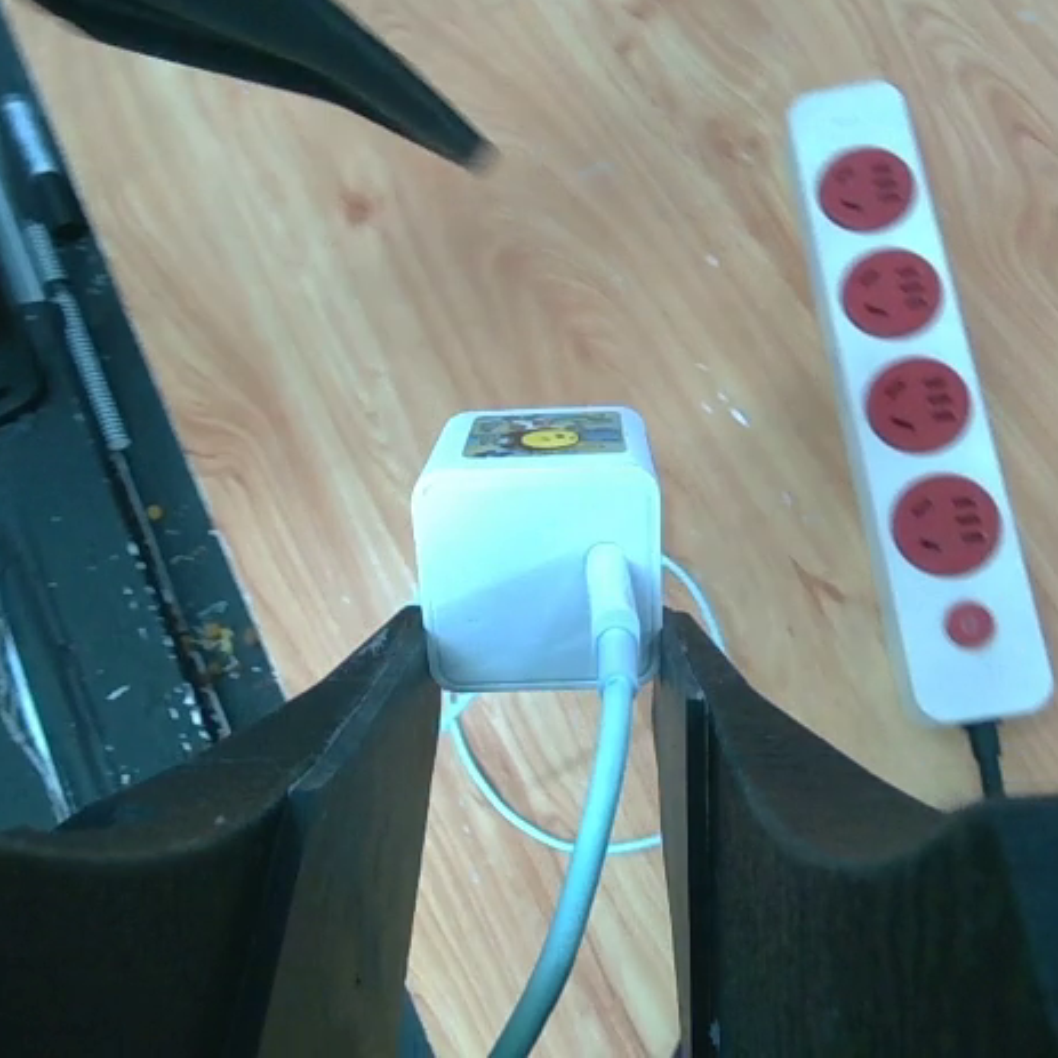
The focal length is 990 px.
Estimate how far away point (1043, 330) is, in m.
0.383
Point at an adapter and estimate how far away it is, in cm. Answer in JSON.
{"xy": [538, 492], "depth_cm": 12.4}
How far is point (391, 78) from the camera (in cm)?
16.0
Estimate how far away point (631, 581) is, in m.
0.128
